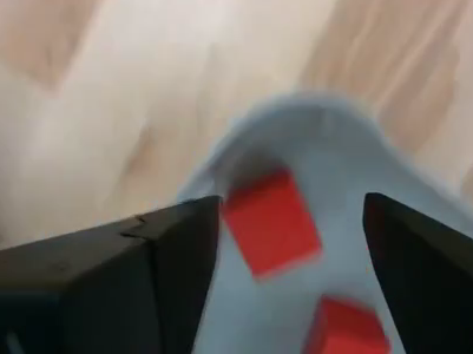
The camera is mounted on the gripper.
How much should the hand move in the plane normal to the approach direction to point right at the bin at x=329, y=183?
It's 2.3 centimeters to the right and 2.1 centimeters down.

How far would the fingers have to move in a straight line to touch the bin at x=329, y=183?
I'd put it at 7.0 centimeters.

